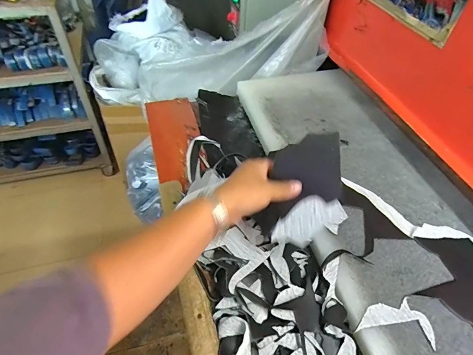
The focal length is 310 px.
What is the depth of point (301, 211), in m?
0.432
